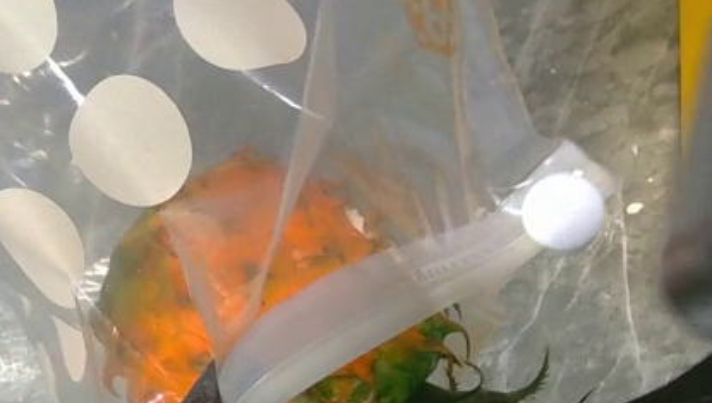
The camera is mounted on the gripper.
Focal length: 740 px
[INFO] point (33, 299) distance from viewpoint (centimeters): 34.1
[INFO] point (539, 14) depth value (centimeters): 36.2
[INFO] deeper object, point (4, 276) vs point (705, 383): point (4, 276)
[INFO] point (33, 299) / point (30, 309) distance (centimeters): 0.6
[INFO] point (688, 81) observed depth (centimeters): 37.4
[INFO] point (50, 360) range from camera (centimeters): 34.6
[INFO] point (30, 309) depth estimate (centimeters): 34.3
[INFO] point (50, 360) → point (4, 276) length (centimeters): 4.8
